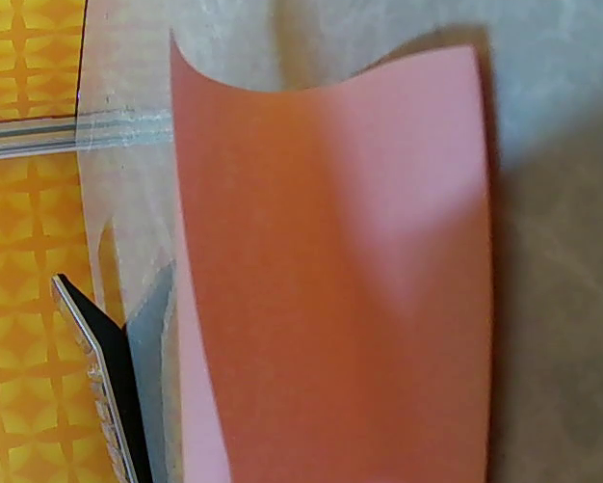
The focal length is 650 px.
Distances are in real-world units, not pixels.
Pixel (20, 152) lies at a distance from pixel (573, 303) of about 0.780 meters.
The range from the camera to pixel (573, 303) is 0.066 meters.
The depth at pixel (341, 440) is 0.101 meters.
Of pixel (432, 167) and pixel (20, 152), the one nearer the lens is pixel (432, 167).
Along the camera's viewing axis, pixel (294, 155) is 0.108 meters out.
